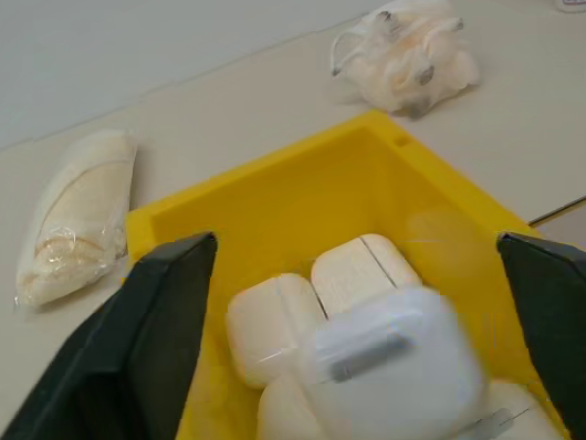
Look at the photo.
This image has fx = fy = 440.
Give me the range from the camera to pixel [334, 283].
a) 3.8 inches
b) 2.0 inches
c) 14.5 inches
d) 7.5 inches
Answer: d) 7.5 inches
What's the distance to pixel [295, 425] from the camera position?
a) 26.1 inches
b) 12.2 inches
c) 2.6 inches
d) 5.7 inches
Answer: d) 5.7 inches
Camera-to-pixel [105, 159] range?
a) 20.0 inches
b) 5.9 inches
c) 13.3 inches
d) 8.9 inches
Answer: c) 13.3 inches
